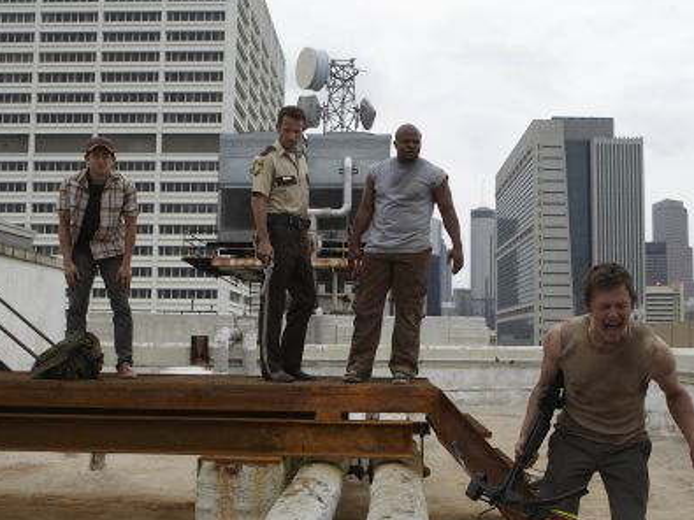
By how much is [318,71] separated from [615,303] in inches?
1418

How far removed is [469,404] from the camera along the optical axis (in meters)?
15.2

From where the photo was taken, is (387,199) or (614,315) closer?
(614,315)

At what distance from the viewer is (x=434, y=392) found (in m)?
4.39

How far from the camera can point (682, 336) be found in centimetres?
2141

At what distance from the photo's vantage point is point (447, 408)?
440 centimetres

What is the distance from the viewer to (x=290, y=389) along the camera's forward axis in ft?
14.6

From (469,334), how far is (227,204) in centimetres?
2199

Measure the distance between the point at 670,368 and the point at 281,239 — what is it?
111 inches

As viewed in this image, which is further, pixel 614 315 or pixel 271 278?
pixel 271 278

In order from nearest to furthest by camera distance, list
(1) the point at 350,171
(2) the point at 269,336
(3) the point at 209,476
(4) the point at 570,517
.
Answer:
(4) the point at 570,517
(3) the point at 209,476
(2) the point at 269,336
(1) the point at 350,171

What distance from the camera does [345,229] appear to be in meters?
36.4

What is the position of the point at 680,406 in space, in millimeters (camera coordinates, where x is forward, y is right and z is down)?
(2917, 1548, 679)

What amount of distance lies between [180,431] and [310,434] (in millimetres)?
905

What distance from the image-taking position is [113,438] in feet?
15.0

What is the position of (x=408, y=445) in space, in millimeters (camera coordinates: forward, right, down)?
(4387, 422, 1268)

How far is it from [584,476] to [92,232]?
4.09 m

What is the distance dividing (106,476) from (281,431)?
3.42 metres

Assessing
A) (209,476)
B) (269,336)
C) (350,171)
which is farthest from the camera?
(350,171)

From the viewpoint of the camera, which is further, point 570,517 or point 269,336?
point 269,336

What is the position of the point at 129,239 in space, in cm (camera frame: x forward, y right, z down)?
(539, -175, -15)

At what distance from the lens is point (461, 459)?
4.36 m

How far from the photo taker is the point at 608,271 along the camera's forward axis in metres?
2.98
